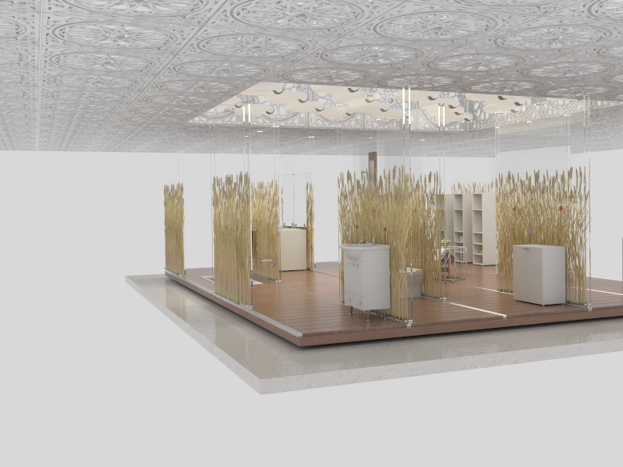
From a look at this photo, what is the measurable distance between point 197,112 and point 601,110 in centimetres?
666

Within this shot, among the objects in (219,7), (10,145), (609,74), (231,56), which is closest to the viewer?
(219,7)

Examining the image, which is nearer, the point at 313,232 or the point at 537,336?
the point at 537,336

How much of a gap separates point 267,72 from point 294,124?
5930 mm

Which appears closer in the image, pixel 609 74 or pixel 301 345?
pixel 301 345

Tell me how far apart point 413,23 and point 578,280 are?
173 inches

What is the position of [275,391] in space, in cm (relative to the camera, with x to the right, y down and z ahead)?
(-31, 135, 610)

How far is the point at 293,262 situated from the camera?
13.8m

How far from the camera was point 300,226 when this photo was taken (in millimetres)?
14193

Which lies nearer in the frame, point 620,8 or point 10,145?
point 620,8

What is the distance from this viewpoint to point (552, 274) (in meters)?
8.79

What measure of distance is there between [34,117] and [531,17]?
8822 mm

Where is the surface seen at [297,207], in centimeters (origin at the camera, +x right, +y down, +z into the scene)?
(-27, -52, 1429)

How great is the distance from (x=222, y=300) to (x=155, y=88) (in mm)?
3083

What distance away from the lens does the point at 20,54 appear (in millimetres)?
6943

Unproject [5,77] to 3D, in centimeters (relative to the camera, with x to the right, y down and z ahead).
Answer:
(-351, -179, 821)

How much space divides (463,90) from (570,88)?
141 centimetres

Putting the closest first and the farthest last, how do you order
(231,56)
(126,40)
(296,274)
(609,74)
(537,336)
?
(126,40)
(231,56)
(537,336)
(609,74)
(296,274)

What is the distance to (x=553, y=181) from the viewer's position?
29.6 feet

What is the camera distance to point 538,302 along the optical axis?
8825 mm

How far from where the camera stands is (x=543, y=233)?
9.24 meters

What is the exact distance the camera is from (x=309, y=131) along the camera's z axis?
574 inches

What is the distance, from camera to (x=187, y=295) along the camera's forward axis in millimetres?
11681
